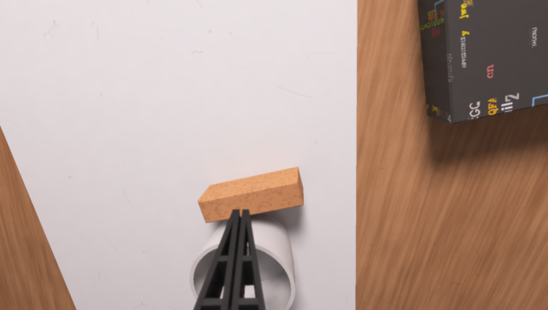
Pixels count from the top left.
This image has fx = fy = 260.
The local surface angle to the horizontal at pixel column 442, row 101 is 90°.
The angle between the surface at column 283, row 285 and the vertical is 6°.
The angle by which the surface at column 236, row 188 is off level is 90°.
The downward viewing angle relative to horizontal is 71°.
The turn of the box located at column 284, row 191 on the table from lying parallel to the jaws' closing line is 15°.
